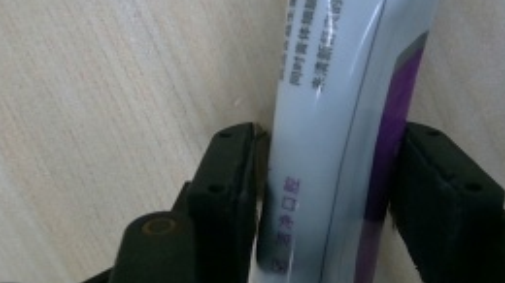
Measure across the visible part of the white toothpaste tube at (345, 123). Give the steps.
Real size ~ 2.4 cm
Opposite edges: (276, 112), (402, 132)
Size in pixels = sqrt((402 - 276)**2 + (132 - 112)**2) = 128 px
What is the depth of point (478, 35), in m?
0.101
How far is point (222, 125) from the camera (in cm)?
10.5
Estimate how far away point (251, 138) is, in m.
0.093
